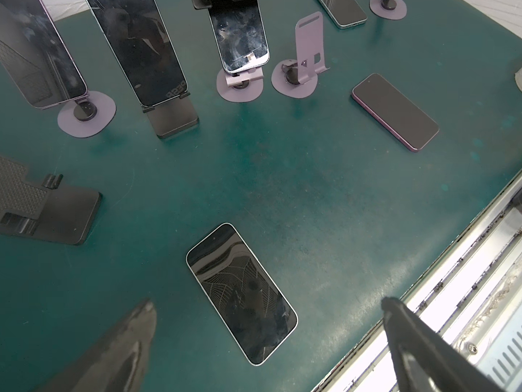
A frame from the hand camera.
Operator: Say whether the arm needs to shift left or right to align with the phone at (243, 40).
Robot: Left.
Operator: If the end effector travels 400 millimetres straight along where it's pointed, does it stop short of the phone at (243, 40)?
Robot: No.
